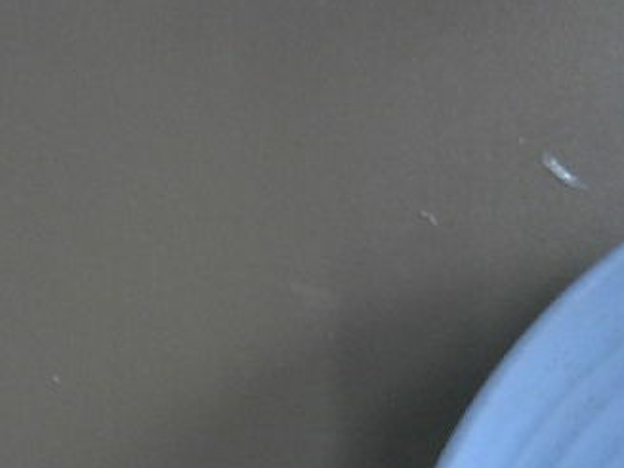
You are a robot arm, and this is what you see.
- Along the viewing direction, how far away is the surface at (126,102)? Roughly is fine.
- 7 inches.
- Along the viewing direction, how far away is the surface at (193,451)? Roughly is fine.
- 7 inches.
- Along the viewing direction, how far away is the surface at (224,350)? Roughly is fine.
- 7 inches.
